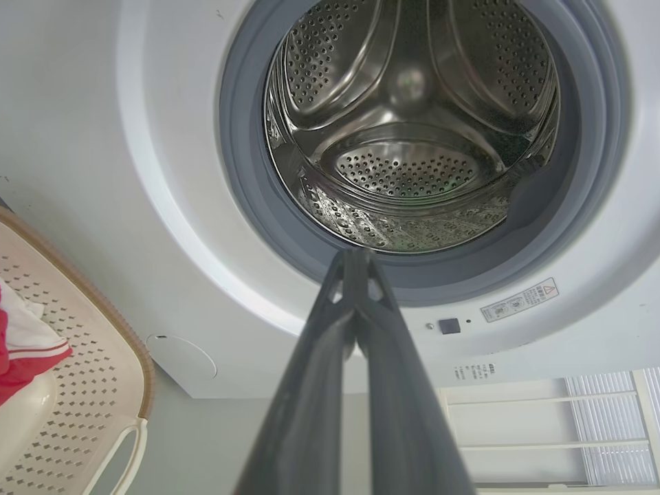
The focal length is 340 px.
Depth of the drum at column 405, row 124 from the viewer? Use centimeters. 64.4 centimeters or so.
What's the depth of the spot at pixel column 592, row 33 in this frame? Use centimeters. Its depth is about 21.1 centimeters.
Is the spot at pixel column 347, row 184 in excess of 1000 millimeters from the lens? Nope
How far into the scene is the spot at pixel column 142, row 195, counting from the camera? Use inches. Around 14.4 inches.
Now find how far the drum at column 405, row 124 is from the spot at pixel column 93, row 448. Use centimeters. About 66.4 centimeters apart.
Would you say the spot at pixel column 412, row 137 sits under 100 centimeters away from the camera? Yep
